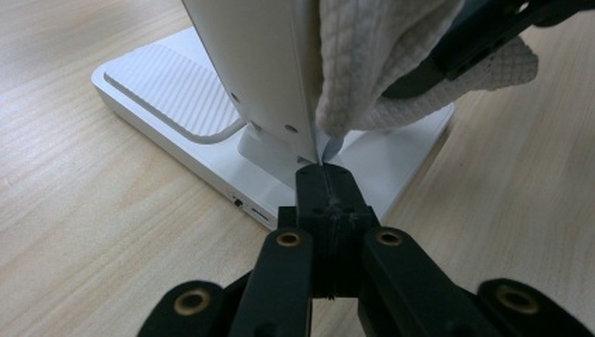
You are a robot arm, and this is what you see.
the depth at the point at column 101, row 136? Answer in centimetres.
Close to 16.2 cm.
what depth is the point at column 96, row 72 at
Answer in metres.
0.169 m, roughly.
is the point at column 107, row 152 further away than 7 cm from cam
yes
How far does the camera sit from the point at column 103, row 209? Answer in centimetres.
Maybe 13.5 cm.
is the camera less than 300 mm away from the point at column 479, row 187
yes
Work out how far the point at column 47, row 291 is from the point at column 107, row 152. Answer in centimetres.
~6.9 cm
